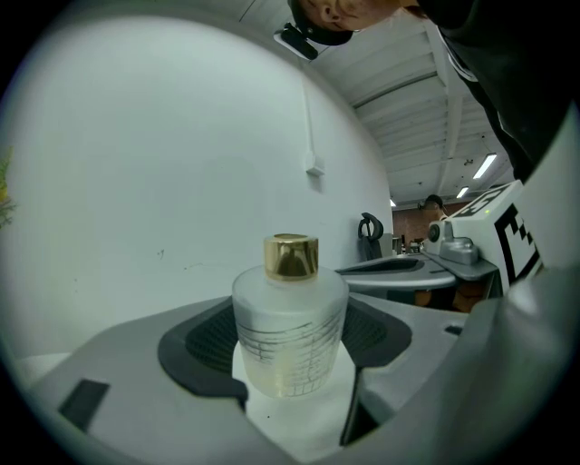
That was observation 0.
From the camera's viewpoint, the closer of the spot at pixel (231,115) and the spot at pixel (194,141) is the spot at pixel (194,141).
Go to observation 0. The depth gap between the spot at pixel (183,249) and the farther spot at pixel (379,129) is 1418 millimeters.
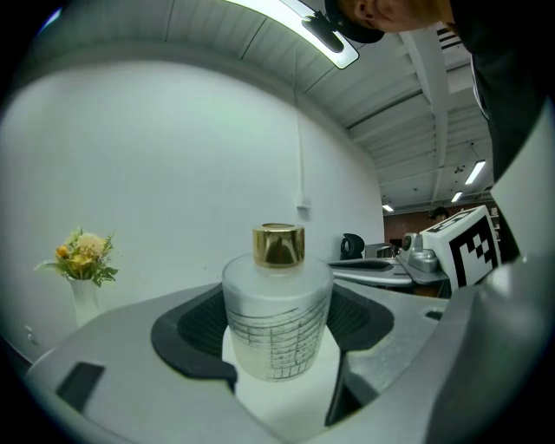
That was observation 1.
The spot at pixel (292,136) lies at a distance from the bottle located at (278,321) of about 1034 millimeters.
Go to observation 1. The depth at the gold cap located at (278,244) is 67 millimeters.
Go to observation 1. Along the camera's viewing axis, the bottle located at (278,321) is 57 millimeters out.
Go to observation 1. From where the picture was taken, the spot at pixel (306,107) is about 1052 millimeters away.
